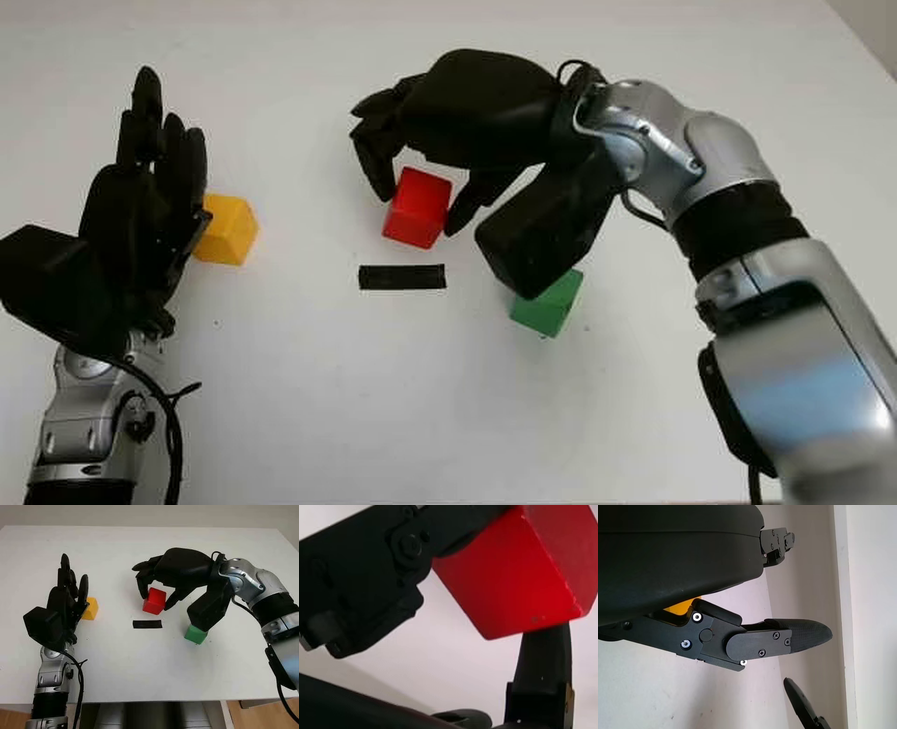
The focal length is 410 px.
From the camera's viewpoint, the closer of point (378,686) and point (498,657) is point (498,657).
The range offset of point (430,668) beyond point (454,615) is 153mm.
The direct distance between point (378,686) and point (502,651) works out to 361mm.
